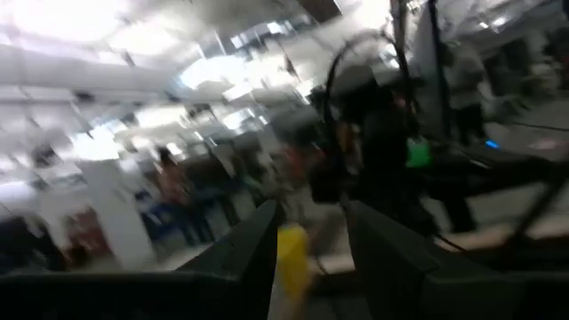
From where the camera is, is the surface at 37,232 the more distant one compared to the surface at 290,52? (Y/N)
N
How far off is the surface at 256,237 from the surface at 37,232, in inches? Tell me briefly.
Looks like 137.1 in.
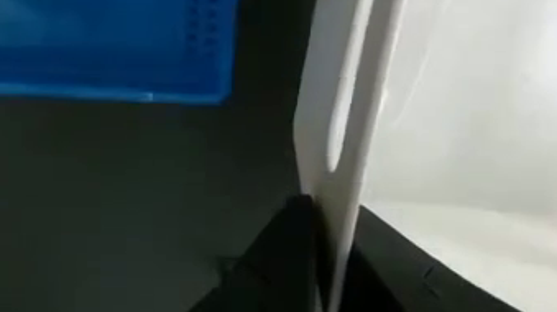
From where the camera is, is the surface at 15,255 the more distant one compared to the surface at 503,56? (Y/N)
Y
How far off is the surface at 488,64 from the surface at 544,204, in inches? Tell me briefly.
Looks like 2.1 in.
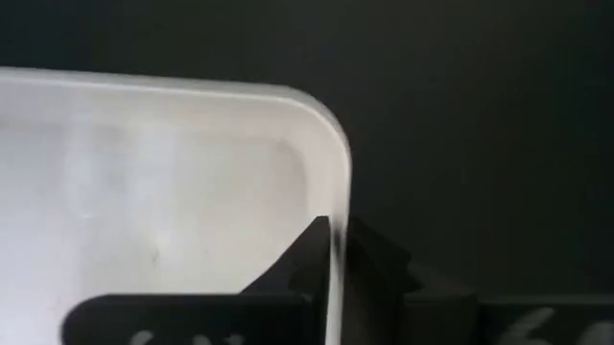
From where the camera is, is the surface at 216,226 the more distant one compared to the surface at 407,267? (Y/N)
Y
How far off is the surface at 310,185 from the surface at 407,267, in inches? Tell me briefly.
Looks like 4.0 in.
